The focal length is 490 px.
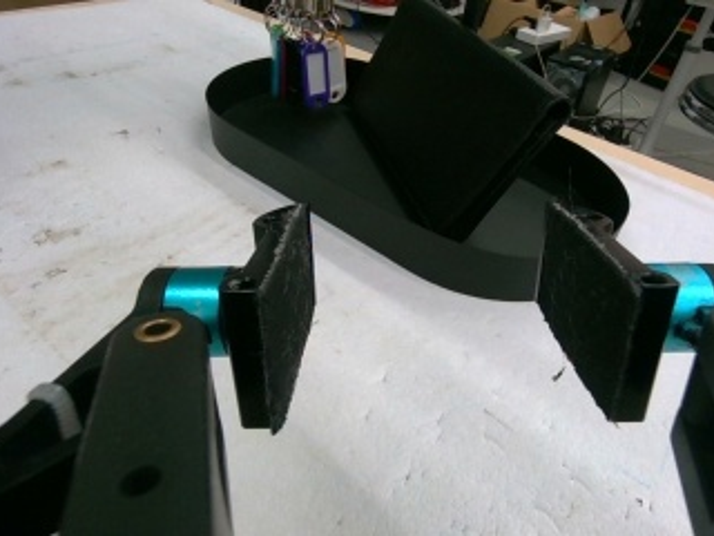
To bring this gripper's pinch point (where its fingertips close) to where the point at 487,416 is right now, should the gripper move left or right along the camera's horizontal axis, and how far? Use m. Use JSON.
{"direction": "right", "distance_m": 0.036}

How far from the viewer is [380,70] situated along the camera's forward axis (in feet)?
1.160

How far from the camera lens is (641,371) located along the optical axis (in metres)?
0.075

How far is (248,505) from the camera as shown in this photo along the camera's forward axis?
16.2 centimetres

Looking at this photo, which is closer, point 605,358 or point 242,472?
point 605,358

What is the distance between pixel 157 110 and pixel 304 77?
0.115 meters

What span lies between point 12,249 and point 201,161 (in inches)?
4.64

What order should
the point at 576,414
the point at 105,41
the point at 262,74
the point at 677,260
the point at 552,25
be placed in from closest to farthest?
1. the point at 576,414
2. the point at 677,260
3. the point at 262,74
4. the point at 105,41
5. the point at 552,25

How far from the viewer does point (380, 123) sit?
339mm

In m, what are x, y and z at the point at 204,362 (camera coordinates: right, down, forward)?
(-0.021, 0.013, 0.067)

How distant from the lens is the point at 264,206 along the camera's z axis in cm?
28.9

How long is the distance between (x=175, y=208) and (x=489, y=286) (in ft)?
0.592

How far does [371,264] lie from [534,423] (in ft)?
0.366

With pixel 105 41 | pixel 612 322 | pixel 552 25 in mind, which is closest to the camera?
pixel 612 322

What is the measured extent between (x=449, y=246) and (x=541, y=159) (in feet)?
0.492

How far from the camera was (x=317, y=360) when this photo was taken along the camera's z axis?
0.208 m

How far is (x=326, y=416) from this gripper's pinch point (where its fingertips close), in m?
0.096

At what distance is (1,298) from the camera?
0.741 feet

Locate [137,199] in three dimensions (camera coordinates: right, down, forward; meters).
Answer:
(-0.126, -0.039, 0.287)

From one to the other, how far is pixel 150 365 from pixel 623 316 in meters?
0.070

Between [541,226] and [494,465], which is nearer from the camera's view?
[494,465]

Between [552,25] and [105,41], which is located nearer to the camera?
[105,41]

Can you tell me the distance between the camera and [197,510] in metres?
0.047

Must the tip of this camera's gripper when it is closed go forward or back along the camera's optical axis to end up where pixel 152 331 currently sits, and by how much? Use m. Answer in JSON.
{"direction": "back", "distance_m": 0.036}

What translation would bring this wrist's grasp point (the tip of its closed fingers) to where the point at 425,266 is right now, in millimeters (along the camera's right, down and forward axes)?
(19, -7, 133)

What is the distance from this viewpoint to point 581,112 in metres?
1.603

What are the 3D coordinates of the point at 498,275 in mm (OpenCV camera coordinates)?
(68, 4, 229)
